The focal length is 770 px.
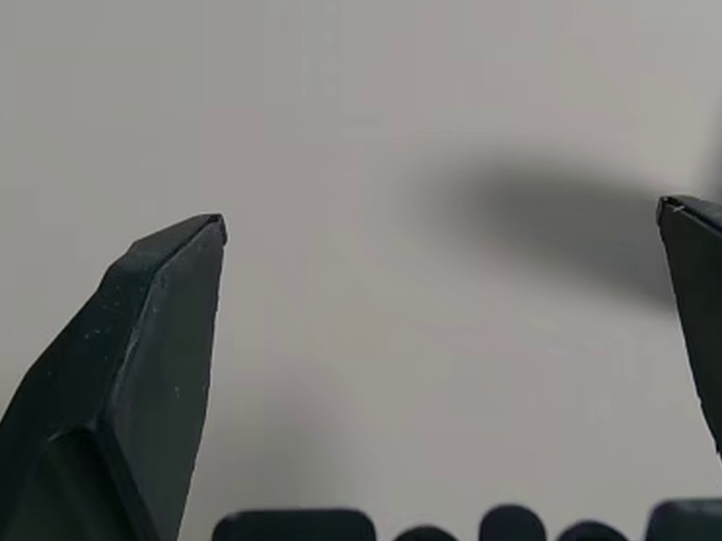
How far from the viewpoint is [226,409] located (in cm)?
24.2

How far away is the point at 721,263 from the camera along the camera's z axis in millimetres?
105

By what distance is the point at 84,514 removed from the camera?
0.084 m

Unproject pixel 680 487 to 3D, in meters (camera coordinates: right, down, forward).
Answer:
(0.088, 0.059, 0.212)

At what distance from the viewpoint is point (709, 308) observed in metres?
0.108

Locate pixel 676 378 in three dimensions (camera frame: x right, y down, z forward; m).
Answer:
(0.096, 0.033, 0.231)

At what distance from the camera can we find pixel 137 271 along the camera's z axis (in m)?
0.103

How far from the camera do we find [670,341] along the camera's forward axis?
239 millimetres

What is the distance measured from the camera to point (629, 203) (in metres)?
0.272

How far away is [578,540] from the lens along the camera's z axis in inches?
2.54

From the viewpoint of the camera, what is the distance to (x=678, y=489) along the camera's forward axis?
21.2cm
